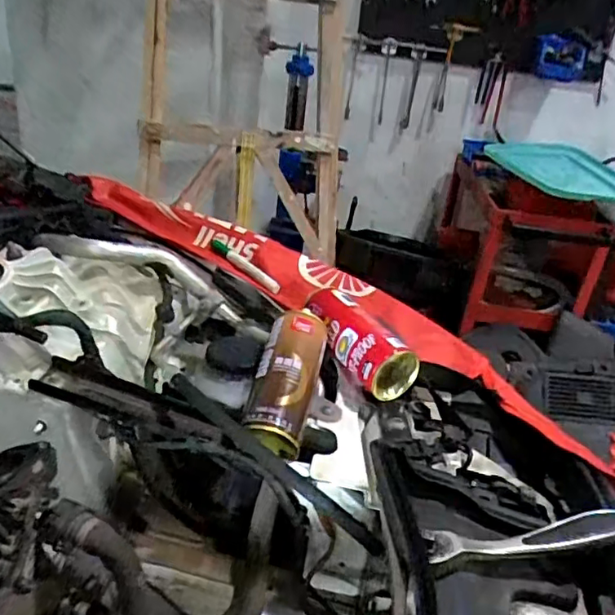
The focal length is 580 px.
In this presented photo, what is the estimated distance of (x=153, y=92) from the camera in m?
1.661

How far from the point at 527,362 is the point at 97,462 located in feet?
5.081

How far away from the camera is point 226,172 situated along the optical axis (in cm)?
201.1

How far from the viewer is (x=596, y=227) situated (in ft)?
6.225

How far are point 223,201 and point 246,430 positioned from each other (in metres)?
1.725

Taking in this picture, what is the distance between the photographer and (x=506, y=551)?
47.7cm

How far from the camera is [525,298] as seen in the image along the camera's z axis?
6.842 feet

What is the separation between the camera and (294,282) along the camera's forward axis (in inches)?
34.35

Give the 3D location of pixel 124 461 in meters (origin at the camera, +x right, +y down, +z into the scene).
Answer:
(-0.223, 0.187, 0.705)

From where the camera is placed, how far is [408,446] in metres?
0.595

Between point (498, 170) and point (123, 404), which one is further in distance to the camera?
point (498, 170)

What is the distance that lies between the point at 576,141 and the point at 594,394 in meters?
1.061

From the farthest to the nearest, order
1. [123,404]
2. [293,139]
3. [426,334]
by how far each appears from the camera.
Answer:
1. [293,139]
2. [426,334]
3. [123,404]

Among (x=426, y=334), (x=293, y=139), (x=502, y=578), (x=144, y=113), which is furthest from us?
(x=293, y=139)

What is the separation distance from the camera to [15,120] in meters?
2.245

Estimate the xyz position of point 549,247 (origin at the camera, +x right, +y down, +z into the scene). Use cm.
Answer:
(77.0, -19.1, 184.5)

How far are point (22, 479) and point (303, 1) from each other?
1758 mm

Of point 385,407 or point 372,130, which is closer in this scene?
point 385,407

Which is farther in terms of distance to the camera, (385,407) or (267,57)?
(267,57)

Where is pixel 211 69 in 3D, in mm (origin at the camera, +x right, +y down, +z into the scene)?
(-325, -807, 1967)

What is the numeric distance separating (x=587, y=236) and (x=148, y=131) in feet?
4.660

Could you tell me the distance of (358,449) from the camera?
1.940ft

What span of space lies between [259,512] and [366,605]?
166 mm
